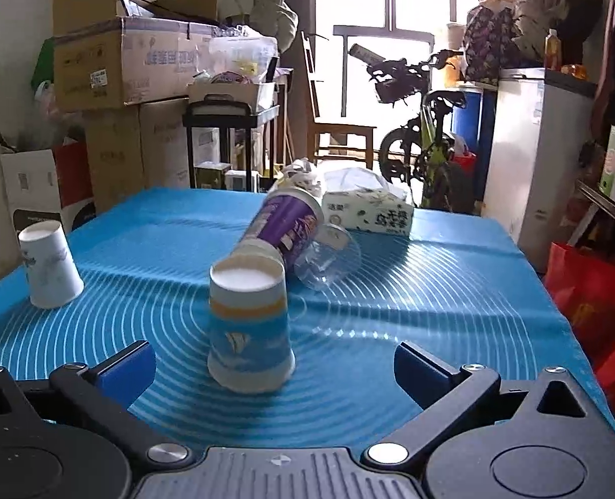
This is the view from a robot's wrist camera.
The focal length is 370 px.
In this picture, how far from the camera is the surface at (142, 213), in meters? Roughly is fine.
The camera is 0.59 m from the surface at (142, 213).
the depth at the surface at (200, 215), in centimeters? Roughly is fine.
Around 58 cm.
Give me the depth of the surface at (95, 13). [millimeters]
I'd estimate 674 mm.
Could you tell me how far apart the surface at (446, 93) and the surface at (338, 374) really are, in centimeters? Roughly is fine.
approx 90 cm
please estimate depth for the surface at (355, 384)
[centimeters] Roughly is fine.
Estimated at 28 cm.
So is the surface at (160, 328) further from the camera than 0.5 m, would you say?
No.
